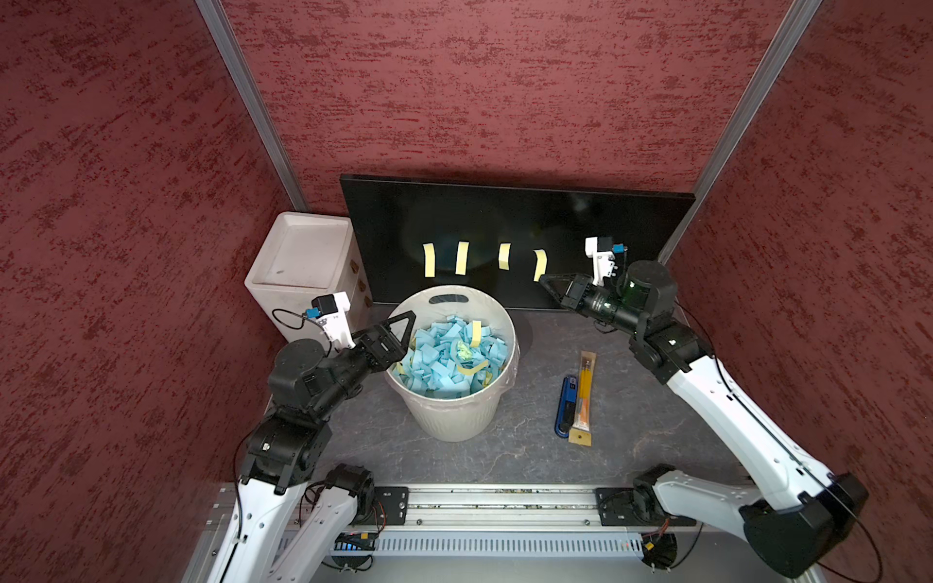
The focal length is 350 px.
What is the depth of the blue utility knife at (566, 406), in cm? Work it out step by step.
Physical span ~ 15.0 cm
Edges: (561, 436), (571, 375)
Apparent span = sqrt((571 - 561)**2 + (436 - 375)**2) = 62 px
Depth = focal length * physical span / apparent span = 350 * 15.0 / 62 = 84.7 cm
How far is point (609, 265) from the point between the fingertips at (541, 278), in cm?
12.5
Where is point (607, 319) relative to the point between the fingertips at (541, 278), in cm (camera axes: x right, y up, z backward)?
9.4, -7.0, 9.2
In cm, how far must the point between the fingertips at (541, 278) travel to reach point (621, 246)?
15.3
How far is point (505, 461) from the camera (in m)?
0.815
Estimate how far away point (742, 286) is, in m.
0.898
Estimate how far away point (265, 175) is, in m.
0.929
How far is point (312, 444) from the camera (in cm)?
44.0
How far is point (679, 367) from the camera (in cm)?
48.2
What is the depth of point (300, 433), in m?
0.444
